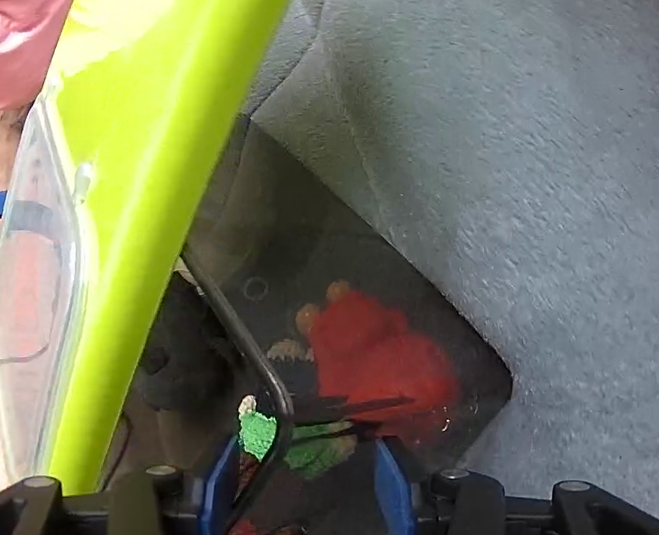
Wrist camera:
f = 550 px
How far away does the spot at pixel (642, 273) sit from the point where this was shot in millimetres?
Answer:
175
Distance of the spot at pixel (571, 353) from the lens in millimetres?
Answer:
193
How far away from the viewer does the spot at pixel (548, 274) sit in millimetres?
Answer:
202
The spot at pixel (216, 468): more than 67mm from the lens or not?
Answer:
Yes
What depth would a depth sensor at the camera report for the spot at pixel (25, 101) in millimetres?
Answer:
747
how far away is the spot at pixel (477, 129) from the camera in this shot
In millimetres, please.
Answer:
227
